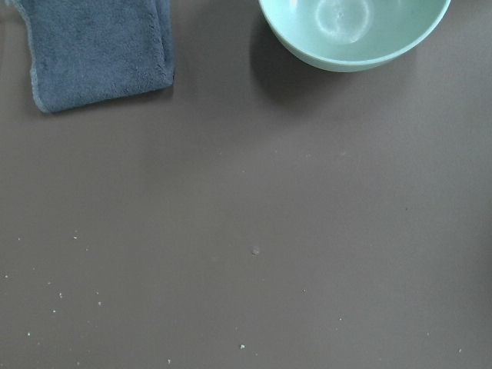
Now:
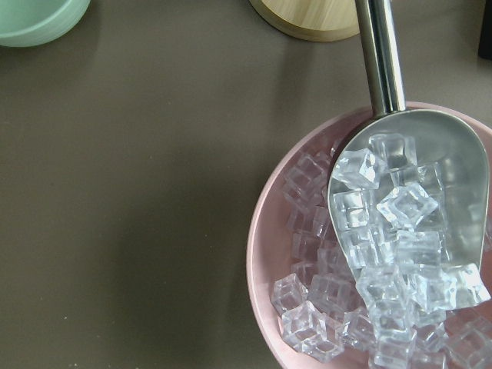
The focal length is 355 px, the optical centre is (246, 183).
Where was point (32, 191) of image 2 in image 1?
[388, 220]
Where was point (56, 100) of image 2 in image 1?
[388, 118]
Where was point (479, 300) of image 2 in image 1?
out of view
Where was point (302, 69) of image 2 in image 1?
out of view
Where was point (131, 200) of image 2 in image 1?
out of view
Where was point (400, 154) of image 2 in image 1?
out of view
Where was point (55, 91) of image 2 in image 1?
[384, 108]
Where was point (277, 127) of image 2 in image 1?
out of view
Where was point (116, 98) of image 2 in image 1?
[453, 102]
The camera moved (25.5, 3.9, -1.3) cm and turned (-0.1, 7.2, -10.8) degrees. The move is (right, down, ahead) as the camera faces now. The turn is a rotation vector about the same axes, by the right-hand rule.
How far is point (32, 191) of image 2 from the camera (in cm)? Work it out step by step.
Same point in image 1: (388, 220)
Lens distortion: small
With the camera's turn undone = (388, 220) rotated by (0.1, -7.2, 10.8) degrees = (330, 239)
Disparity in x = 330 − 32 = 298 px
Pixels from centre = 330 − 246 = 84 px
Depth = (focal length × move right − pixels from centre × move ahead) ÷ disparity = (355 × 25.5 − 84 × (-1.3)) ÷ 298 = (9052.5 − (-109.2)) ÷ 298 = 9161.7 ÷ 298 = 30.7 cm
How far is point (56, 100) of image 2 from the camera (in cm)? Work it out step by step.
Same point in image 1: (388, 118)
Lens distortion: small
With the camera's turn undone = (388, 118) rotated by (0.1, -7.2, 10.8) degrees = (348, 143)
Disparity in x = 348 − 56 = 292 px
Pixels from centre = 348 − 246 = 102 px
Depth = (focal length × move right − pixels from centre × move ahead) ÷ disparity = (355 × 25.5 − 102 × (-1.3)) ÷ 292 = (9052.5 − (-132.6)) ÷ 292 = 9185.1 ÷ 292 = 31.5 cm
